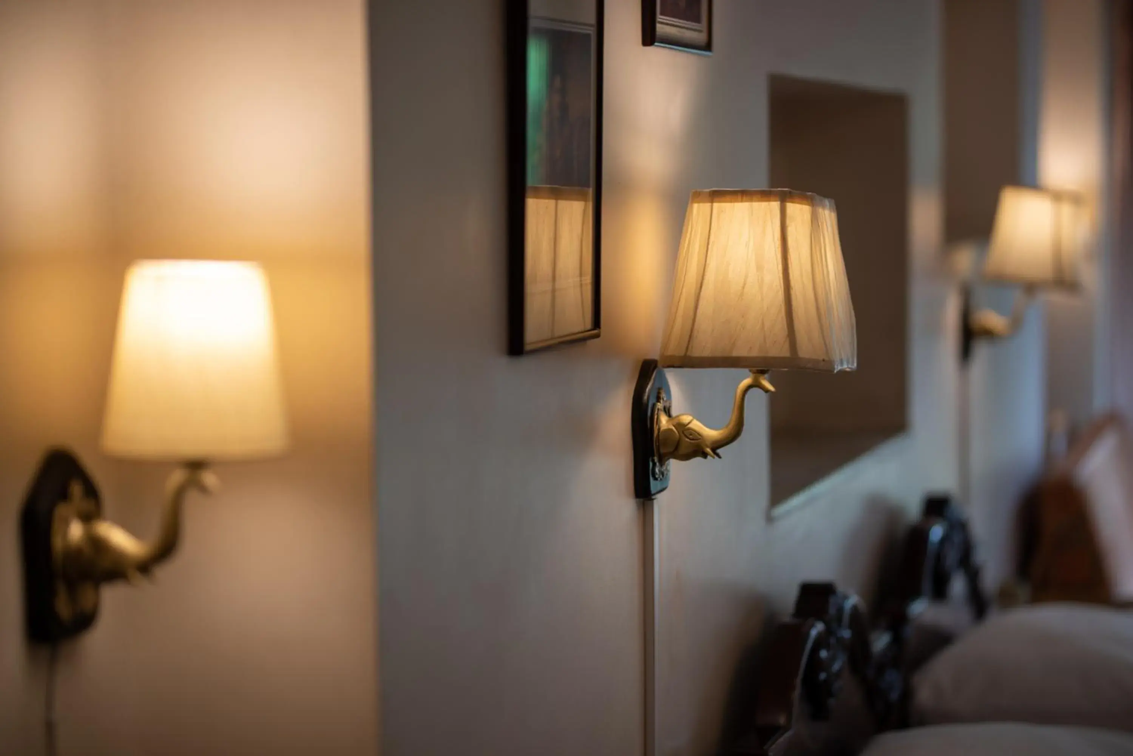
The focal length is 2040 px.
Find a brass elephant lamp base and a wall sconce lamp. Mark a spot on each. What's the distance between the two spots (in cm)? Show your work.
Brass elephant lamp base: pixel (86, 544), depth ≈ 203.4 cm
Wall sconce lamp: pixel (156, 417), depth ≈ 188.5 cm
Gap in the image plane ≈ 16.4 cm
Depth gap = 203.4 − 188.5 = 14.9 cm
Total distance = √(gap in the image plane² + depth gap²) = √(16.4² + 14.9²) = 22.2 cm
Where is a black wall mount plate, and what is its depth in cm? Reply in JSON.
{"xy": [37, 560], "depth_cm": 201.8}
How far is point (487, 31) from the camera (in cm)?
213.1
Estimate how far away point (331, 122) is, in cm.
197.3
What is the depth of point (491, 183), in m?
2.150
